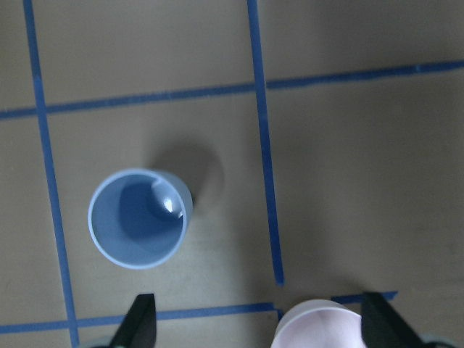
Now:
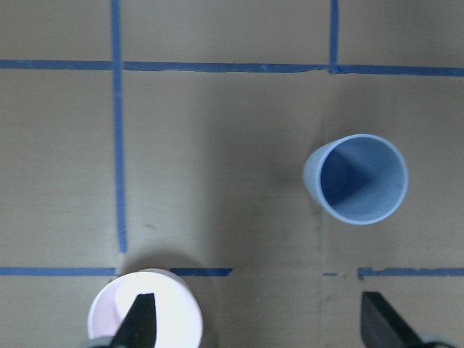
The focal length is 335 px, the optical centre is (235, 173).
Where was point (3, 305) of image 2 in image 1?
out of view
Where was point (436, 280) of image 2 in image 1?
out of view
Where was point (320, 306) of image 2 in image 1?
out of view
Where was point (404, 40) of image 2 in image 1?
out of view
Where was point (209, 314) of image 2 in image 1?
out of view
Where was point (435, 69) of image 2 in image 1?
out of view
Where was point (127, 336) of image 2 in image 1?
on the gripper
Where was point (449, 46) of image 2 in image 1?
out of view
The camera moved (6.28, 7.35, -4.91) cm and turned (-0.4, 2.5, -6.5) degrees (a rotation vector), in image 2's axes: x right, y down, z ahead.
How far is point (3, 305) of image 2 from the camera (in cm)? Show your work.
In image 1: out of view, so can't triangulate
Depth by eye: about 43.0 cm
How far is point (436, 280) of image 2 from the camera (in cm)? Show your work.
In image 1: out of view, so can't triangulate
Depth by eye: about 43.2 cm
